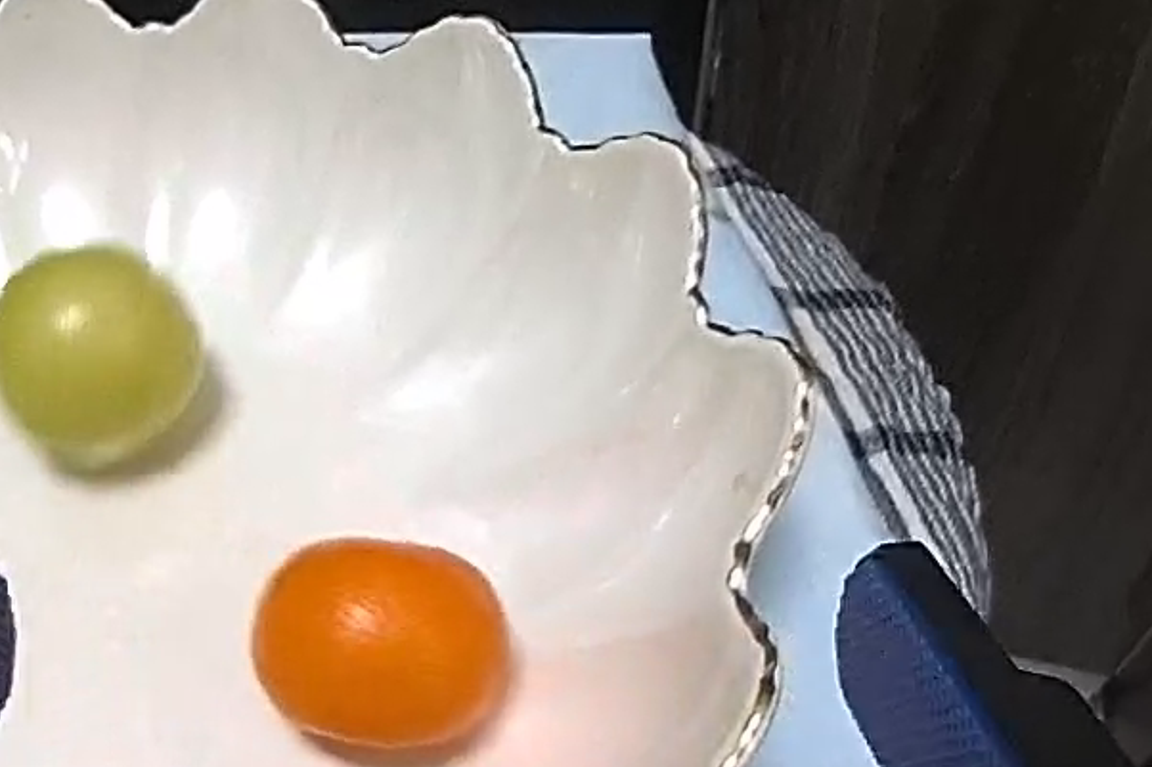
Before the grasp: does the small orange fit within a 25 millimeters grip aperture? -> No
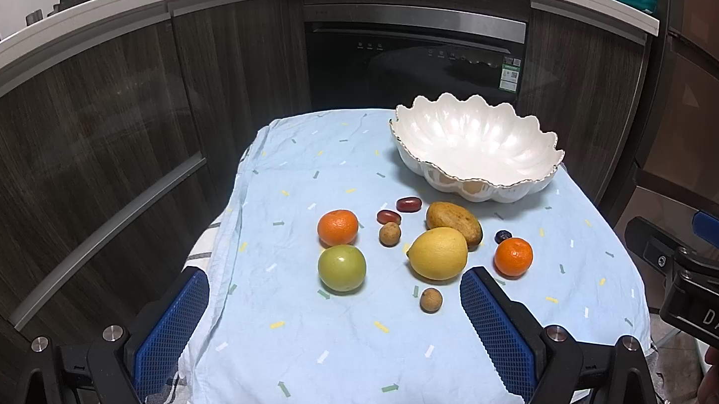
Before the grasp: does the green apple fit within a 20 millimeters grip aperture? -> No
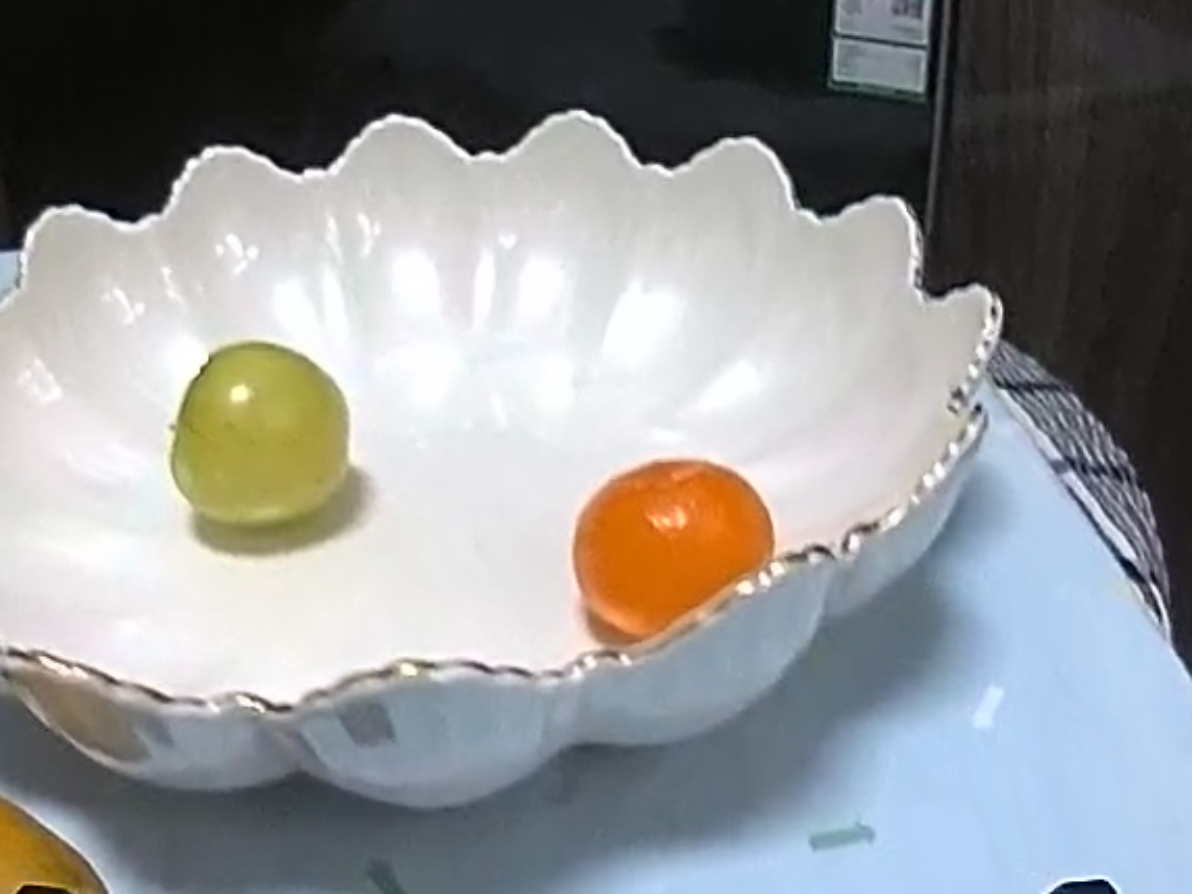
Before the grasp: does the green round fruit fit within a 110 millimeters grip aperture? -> Yes
